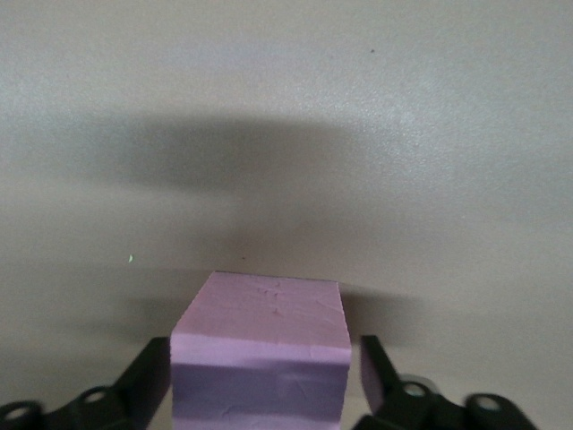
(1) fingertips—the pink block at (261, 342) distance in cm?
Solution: 4.9
